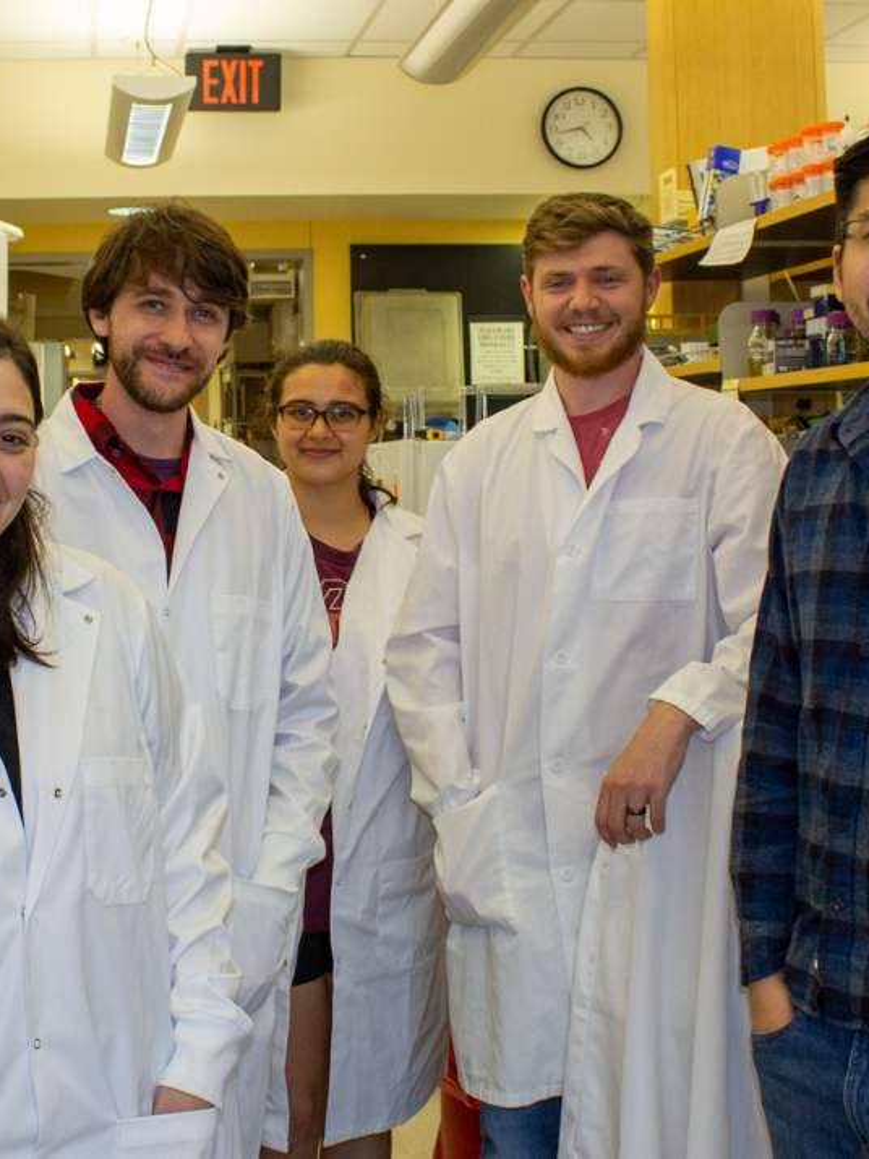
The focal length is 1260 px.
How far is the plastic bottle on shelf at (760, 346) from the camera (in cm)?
301.8
